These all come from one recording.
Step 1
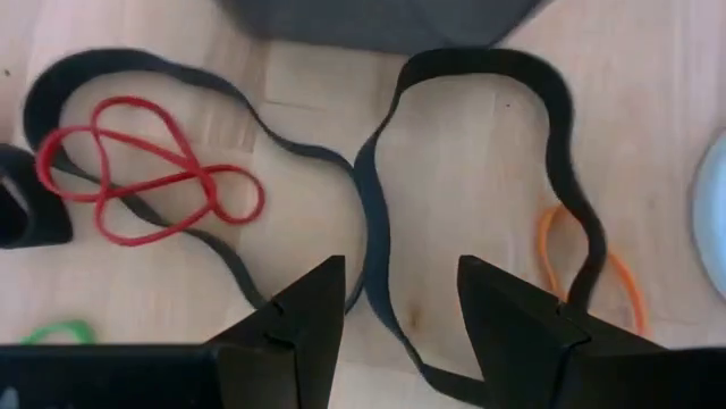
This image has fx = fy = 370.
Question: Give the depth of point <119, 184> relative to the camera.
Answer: 14.2 centimeters

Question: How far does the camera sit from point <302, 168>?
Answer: 14.5 centimeters

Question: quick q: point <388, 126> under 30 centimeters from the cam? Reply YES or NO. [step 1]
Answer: YES

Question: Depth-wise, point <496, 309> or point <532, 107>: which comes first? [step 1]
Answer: point <496, 309>

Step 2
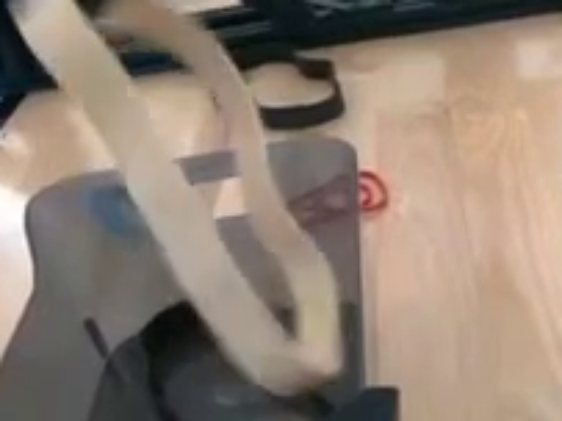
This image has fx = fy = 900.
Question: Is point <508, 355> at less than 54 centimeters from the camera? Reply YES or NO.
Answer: YES

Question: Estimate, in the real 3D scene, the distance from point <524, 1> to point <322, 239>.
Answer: 36.0 centimeters

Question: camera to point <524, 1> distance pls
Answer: 67.4 centimeters

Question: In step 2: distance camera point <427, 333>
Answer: 38.5 centimeters

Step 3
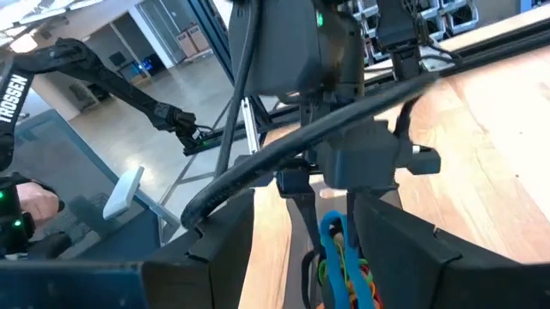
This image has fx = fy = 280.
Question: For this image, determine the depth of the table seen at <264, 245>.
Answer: 43.6 centimeters

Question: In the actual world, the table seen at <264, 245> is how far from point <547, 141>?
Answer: 41.4 centimeters

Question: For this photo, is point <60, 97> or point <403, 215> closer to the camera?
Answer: point <403, 215>

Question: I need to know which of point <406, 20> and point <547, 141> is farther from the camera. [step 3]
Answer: point <406, 20>

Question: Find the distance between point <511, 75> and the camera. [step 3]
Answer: 48.4 centimeters

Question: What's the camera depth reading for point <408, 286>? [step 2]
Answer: 41.9 centimeters

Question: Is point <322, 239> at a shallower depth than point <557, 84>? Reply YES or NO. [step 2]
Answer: YES

